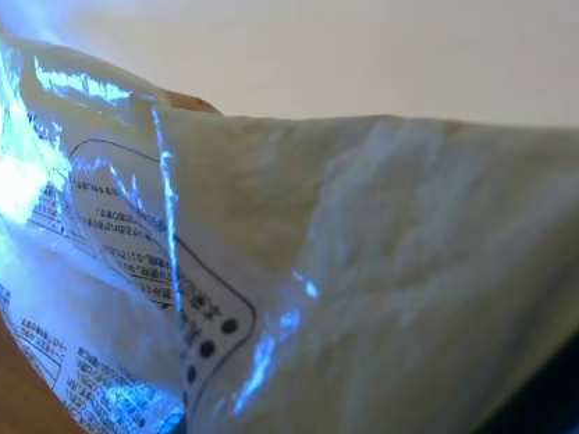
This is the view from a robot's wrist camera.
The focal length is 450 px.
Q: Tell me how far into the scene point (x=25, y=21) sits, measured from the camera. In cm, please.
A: It's roughly 19.5 centimetres from the lens.
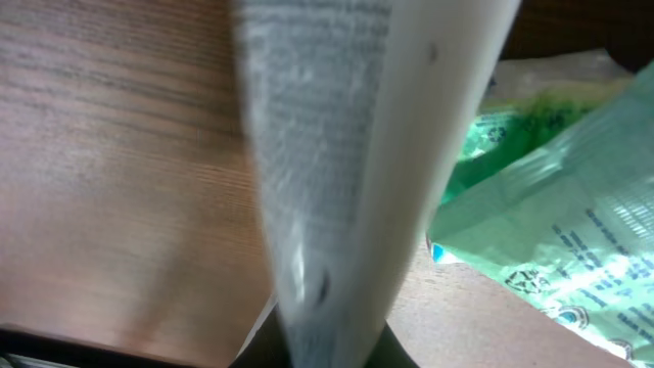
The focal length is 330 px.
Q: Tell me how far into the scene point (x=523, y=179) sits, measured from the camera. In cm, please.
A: It's roughly 8.3 centimetres from the lens.
